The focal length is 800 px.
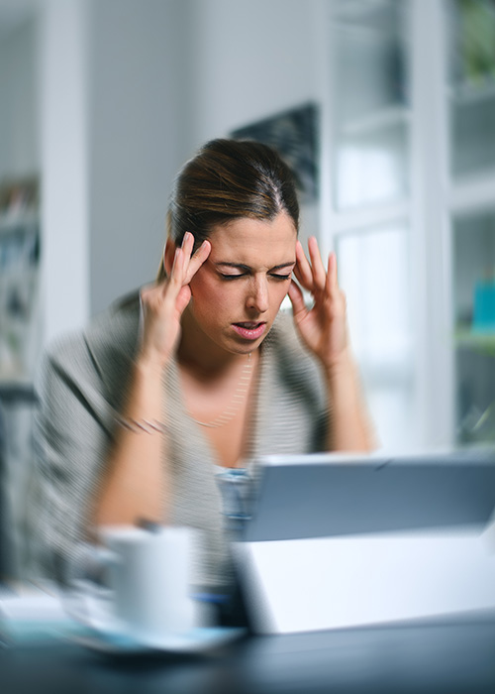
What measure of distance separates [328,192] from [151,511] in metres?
1.95

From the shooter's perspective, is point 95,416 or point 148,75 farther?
point 148,75

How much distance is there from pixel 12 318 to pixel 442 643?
325 centimetres

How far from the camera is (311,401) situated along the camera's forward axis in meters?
1.19

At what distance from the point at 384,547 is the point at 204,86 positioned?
10.5 ft

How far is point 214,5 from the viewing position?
3.66 meters

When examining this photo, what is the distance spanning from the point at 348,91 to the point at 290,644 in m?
2.41

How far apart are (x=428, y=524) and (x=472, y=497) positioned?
6cm

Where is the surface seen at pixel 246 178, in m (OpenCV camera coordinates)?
(0.00, -0.22, 1.04)

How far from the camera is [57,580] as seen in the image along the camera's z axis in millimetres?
990

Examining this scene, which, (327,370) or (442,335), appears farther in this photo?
(442,335)

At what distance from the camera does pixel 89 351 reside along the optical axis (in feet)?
3.72

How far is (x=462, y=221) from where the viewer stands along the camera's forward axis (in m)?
2.43

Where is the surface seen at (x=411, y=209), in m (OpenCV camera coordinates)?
(0.51, -0.43, 2.51)

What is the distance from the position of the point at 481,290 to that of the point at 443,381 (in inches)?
11.5

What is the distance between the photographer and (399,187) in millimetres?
2660

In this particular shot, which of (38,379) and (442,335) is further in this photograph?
(38,379)

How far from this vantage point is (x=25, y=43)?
12.4 ft

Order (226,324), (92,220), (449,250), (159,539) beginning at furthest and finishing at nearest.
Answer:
(92,220) > (449,250) > (226,324) > (159,539)

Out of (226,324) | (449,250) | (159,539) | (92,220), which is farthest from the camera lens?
(92,220)

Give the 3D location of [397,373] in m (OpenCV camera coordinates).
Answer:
(0.51, 0.09, 2.73)

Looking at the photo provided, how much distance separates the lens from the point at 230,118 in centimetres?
353

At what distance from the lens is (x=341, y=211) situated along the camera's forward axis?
269 centimetres
